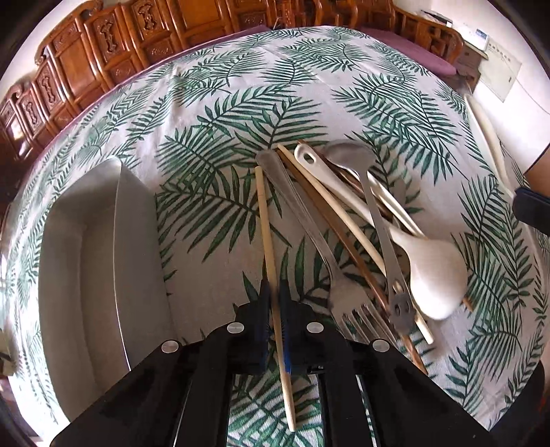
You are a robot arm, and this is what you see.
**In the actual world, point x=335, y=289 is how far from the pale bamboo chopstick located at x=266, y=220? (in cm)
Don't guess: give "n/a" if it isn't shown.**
6.5 cm.

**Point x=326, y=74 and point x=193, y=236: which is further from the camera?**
Point x=326, y=74.

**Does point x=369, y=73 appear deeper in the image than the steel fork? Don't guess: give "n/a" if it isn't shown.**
Yes.

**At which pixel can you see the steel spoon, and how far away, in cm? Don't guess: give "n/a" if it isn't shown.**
x=350, y=156, 15.8 cm

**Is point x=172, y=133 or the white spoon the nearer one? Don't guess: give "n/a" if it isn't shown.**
The white spoon.

